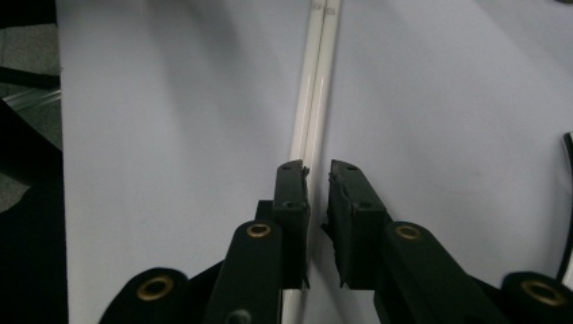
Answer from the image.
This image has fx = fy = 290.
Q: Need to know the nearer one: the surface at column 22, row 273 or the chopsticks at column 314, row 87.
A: the chopsticks at column 314, row 87
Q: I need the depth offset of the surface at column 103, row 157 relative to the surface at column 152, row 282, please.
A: 91 mm
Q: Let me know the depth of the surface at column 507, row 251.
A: 104 mm
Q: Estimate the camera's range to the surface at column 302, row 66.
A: 151 mm
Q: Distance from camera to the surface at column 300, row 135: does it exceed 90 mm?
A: yes
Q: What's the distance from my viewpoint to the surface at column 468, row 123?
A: 126 mm
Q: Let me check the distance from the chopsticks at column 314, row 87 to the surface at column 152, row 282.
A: 115 mm
